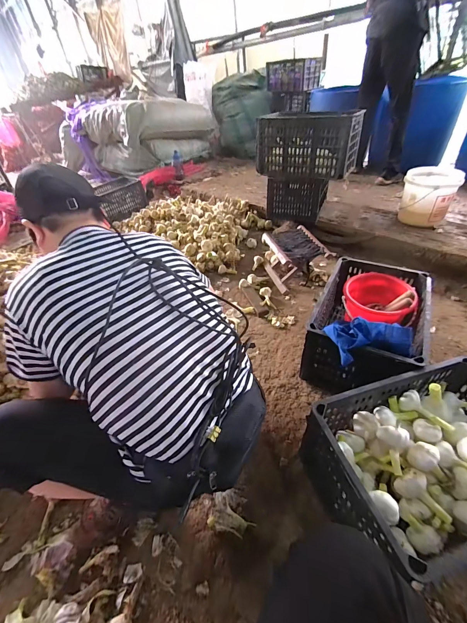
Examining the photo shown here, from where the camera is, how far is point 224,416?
1.819ft

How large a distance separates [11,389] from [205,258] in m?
0.953

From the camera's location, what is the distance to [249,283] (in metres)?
1.326

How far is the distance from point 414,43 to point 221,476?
2520 millimetres

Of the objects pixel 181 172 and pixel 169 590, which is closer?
pixel 169 590

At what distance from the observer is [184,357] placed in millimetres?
535

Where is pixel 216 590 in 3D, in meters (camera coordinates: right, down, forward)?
(-0.035, 0.575, 0.580)

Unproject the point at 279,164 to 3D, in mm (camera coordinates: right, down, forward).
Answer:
(242, -778, 1488)

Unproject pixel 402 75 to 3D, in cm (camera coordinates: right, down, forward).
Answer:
(110.4, -154.4, 183.9)

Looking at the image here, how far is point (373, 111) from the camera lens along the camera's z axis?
6.673 ft

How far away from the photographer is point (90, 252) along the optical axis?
22.14 inches

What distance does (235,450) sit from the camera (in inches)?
21.00

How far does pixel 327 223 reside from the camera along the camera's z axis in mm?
1580

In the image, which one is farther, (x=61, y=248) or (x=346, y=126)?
(x=346, y=126)

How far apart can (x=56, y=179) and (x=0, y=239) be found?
182.6 centimetres

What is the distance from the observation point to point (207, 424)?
20.62 inches

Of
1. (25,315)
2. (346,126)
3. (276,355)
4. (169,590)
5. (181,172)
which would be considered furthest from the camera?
(181,172)

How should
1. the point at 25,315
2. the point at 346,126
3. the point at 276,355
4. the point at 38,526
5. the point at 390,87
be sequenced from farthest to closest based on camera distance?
the point at 390,87 → the point at 346,126 → the point at 276,355 → the point at 38,526 → the point at 25,315

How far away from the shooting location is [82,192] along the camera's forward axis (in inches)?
22.97

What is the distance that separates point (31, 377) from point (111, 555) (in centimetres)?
44.2

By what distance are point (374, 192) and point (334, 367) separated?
1643 millimetres

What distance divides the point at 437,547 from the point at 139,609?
604mm

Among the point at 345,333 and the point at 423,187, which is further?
the point at 423,187
